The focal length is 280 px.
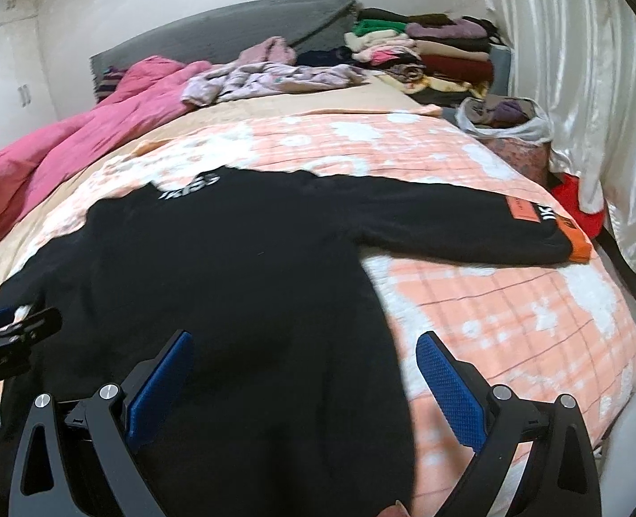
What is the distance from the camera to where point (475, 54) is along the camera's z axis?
113.7 centimetres

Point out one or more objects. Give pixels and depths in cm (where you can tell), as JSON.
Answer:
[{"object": "shiny curtain", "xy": [584, 98]}, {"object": "bed", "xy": [508, 304], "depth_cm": 20.2}]

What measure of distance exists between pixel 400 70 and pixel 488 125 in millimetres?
579

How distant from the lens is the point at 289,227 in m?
0.27

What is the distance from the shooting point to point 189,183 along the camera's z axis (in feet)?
1.18

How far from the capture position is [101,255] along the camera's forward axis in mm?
255

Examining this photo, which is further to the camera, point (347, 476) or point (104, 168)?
point (104, 168)

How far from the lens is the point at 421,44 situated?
1180 mm

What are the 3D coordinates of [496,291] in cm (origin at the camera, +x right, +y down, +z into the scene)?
(16.5, 3.0, 21.3)

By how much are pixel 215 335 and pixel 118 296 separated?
126mm

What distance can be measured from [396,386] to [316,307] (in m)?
0.08

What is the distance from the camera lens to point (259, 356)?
177mm

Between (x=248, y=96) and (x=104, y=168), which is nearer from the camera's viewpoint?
(x=104, y=168)

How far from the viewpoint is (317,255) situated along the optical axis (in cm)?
23.9

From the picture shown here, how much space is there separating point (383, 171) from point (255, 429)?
35.0 cm

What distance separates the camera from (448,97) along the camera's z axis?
1.30 m

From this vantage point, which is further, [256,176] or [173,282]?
[256,176]

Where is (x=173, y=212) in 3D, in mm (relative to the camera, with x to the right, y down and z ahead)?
(-184, -59, 313)
